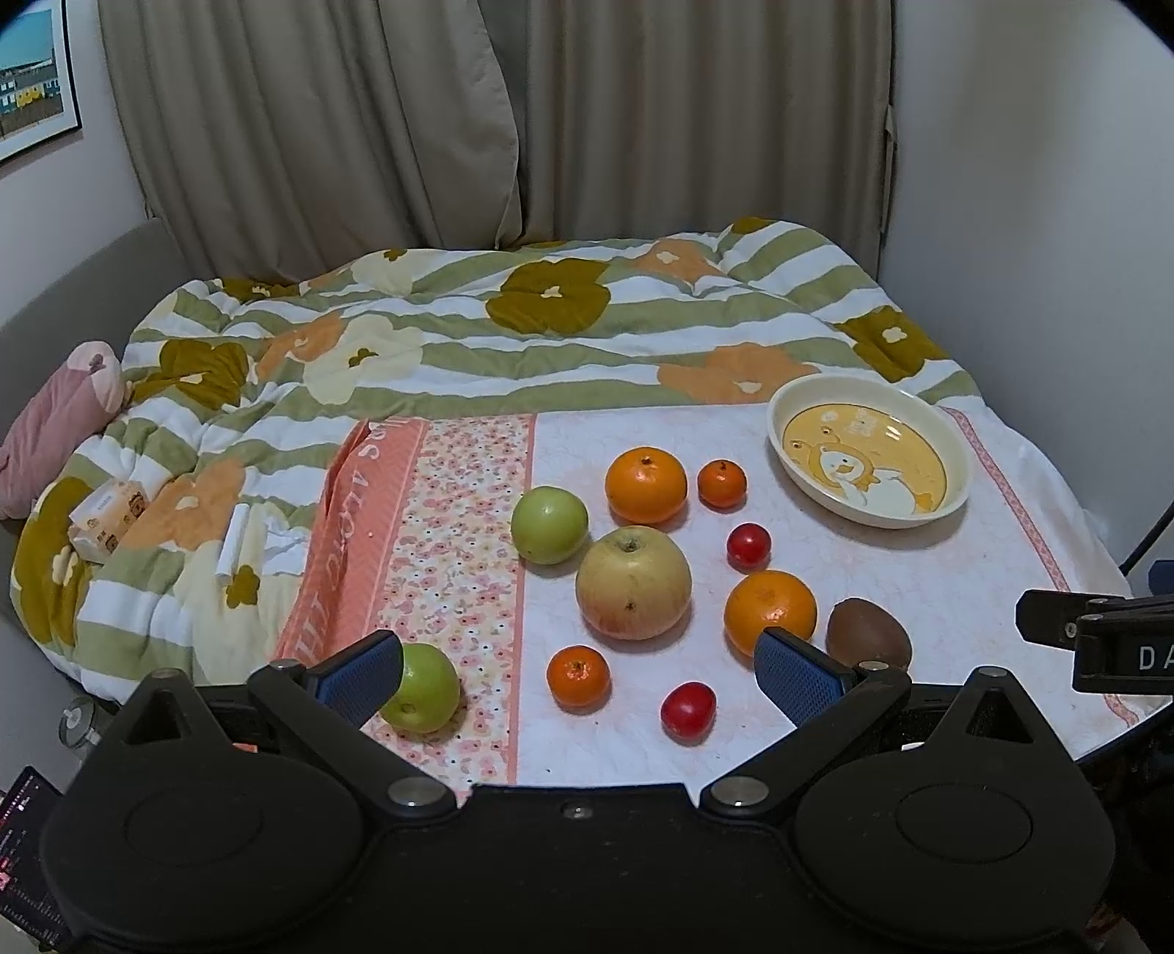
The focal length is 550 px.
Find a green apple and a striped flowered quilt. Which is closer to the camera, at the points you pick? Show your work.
Green apple: pixel (549, 525), depth ≈ 37.3 cm
Striped flowered quilt: pixel (514, 338), depth ≈ 99.6 cm
Compare the depths: 37.3 < 99.6
Closer: green apple
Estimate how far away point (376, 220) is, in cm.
125.4
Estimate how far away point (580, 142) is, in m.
1.18
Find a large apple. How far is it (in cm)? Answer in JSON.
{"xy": [633, 584], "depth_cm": 31.6}
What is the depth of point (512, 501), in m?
0.45
